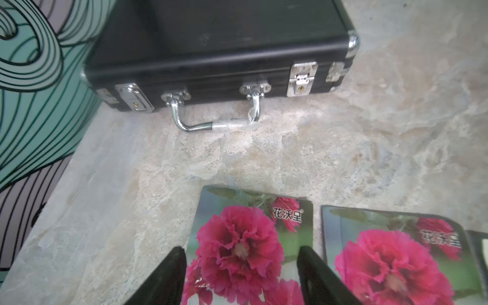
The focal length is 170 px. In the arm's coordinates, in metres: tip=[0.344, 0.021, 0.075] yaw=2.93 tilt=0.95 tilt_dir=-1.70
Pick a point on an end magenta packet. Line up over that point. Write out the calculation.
End magenta packet: at (251, 232)
Where the gripper would land: (249, 251)
Offset right in the image ≈ 0.002 m
Offset up in the image ≈ 0.015 m
Image right, in the arm's axes = (cos(yaw), sin(yaw)) = (cos(2.93), sin(2.93)) = (-0.978, 0.210)
Image up, in the arm's axes = (-sin(yaw), cos(yaw)) = (-0.210, -0.978)
Move = offset right × image right + offset up × image up = 0.002 × (-0.978, 0.210) + 0.015 × (-0.210, -0.978) = (-0.005, -0.014) m
New position = tip + move = (0.344, 0.021) + (-0.005, -0.014) = (0.339, 0.007) m
Distance to move = √((-0.005)² + (-0.014)²) = 0.015 m
Lined up already (within 0.02 m)? 0.015 < 0.02, so yes
